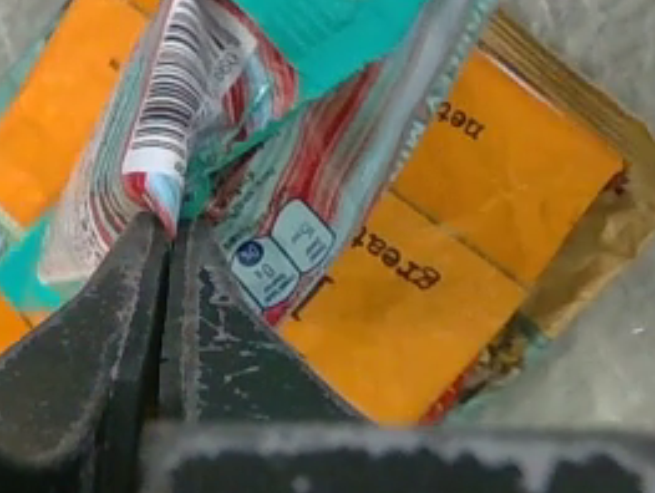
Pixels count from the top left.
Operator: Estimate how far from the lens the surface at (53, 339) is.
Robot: 3.7 in
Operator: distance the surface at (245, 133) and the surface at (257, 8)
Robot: 0.8 in
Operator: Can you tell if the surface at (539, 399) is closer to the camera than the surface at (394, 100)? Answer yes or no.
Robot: no
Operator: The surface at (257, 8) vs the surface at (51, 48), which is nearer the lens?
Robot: the surface at (257, 8)
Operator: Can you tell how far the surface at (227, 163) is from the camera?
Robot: 6.0 in
